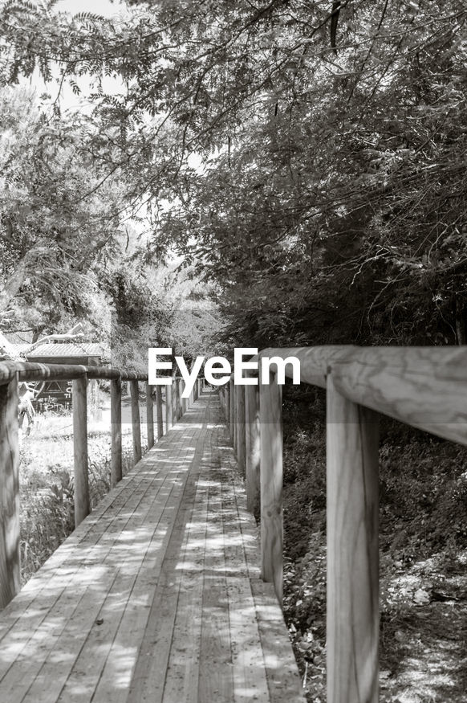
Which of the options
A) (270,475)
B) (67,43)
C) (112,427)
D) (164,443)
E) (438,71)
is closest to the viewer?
(270,475)

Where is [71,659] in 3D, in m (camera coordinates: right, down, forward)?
(-0.61, 1.15, 2.76)

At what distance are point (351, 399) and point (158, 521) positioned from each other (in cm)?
394

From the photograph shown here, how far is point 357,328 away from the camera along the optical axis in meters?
9.66

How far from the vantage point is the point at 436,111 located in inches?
195

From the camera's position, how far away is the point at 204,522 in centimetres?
522

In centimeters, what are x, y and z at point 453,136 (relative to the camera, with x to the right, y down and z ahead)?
(166, -162, 576)

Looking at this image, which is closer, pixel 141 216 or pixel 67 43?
pixel 67 43

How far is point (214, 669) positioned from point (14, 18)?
142 inches

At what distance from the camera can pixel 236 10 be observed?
172 inches

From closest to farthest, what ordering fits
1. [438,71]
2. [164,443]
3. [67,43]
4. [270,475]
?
[270,475] → [67,43] → [438,71] → [164,443]

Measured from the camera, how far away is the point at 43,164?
5161mm

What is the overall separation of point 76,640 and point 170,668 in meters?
0.48

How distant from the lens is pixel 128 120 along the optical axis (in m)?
4.90

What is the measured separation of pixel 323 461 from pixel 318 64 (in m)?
4.75

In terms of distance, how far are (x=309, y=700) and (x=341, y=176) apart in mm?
4082

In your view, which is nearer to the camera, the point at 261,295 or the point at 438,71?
the point at 438,71

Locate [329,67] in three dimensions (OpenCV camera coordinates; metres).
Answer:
(0.85, -2.53, 6.79)

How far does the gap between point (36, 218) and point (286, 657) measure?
12.2m

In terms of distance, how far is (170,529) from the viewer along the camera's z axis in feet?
16.4

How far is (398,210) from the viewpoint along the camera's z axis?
6551 mm

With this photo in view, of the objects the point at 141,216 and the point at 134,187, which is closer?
the point at 134,187

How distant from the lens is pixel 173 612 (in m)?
3.31
